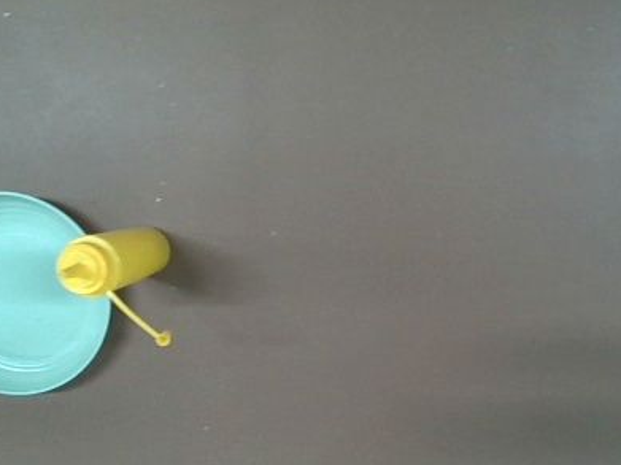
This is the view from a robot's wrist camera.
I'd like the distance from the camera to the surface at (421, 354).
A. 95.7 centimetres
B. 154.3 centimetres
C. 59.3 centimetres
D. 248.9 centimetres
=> C. 59.3 centimetres
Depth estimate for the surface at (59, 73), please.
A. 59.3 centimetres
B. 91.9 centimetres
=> A. 59.3 centimetres
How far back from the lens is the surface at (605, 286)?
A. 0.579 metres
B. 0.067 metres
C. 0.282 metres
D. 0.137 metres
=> A. 0.579 metres
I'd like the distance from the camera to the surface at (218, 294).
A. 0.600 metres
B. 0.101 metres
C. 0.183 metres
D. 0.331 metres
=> A. 0.600 metres
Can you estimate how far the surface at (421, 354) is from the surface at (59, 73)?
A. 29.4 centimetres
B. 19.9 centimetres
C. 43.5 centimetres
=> C. 43.5 centimetres
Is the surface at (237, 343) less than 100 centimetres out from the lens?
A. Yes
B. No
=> A. Yes
